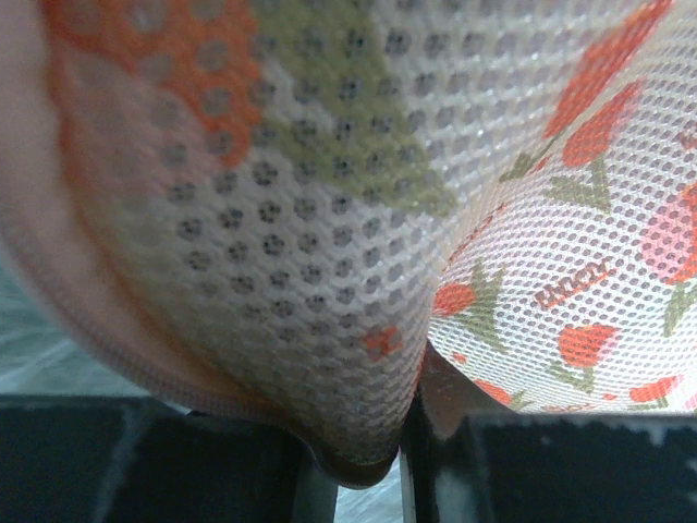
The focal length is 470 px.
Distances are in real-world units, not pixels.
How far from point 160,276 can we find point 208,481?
29 millimetres

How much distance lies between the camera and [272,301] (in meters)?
0.065

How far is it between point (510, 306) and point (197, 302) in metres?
0.090

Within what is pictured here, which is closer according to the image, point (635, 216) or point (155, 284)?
point (155, 284)

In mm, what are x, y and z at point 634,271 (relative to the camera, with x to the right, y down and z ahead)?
(79, 3, 122)

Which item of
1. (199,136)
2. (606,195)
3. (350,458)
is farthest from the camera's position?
(606,195)

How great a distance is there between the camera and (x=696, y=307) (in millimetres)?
130

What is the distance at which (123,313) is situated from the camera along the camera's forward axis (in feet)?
0.235

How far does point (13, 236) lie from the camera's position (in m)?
0.065

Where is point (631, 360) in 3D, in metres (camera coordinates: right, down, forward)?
(0.087, 0.030, 0.137)

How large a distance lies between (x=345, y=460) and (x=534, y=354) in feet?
0.249

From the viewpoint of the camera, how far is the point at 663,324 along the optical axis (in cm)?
13.0

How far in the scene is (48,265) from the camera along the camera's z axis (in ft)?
0.220

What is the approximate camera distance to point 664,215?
11.7 centimetres

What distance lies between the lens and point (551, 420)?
32 millimetres

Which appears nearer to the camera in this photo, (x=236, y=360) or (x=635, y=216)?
(x=236, y=360)

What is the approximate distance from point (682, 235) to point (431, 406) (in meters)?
0.094

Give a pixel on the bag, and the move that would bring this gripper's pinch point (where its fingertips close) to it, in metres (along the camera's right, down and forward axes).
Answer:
(584, 218), offset (0.054, -0.030, -0.031)
